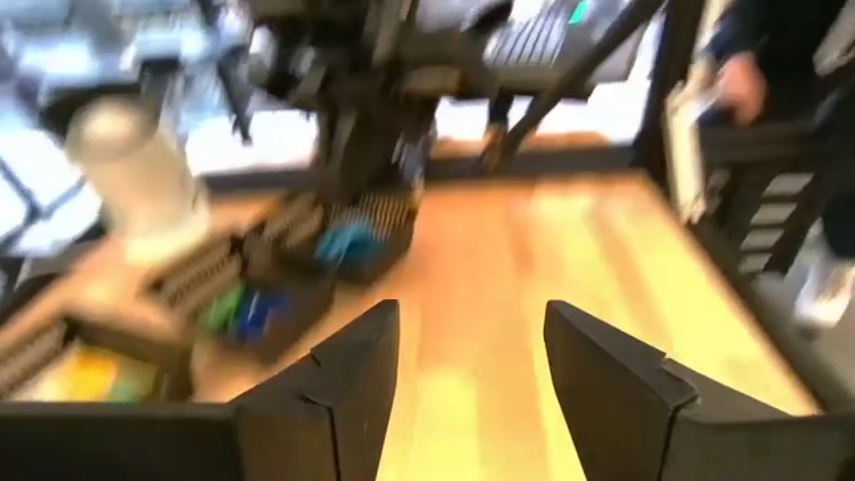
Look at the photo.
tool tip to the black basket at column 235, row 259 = 414 mm
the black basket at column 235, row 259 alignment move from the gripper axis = left: 221 mm, then down: 117 mm
